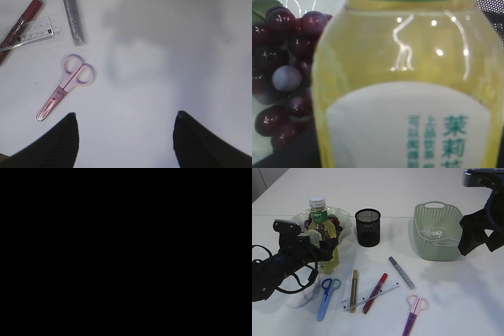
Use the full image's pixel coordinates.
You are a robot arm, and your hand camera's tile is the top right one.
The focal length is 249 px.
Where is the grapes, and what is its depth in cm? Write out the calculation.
Location: (278, 79)
Edges: (287, 65), (287, 92)
Apparent size = 92 − 65 = 27 px
Actual size ≈ 1.8 cm
Depth = focal length × actual size / apparent size = 249 × 1.8 / 27 = 16.6 cm
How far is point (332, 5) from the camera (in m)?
0.287
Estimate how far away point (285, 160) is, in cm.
7.3
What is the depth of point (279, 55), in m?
0.181
